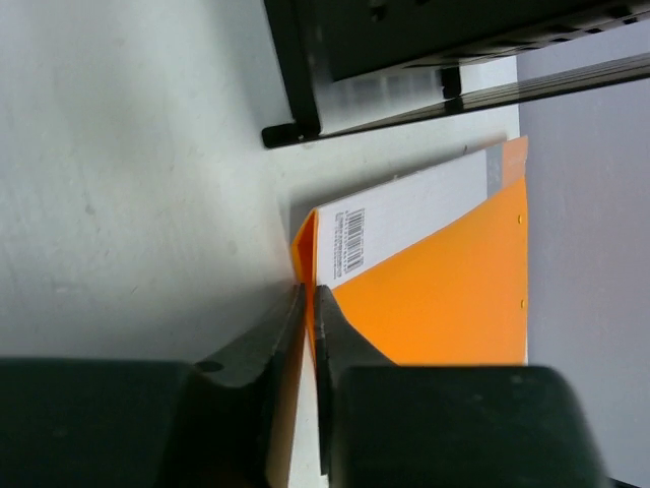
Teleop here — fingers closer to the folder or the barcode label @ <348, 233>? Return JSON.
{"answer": "barcode label"}

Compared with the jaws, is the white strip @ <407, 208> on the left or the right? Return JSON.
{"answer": "right"}

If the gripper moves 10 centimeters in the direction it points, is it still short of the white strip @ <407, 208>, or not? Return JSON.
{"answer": false}

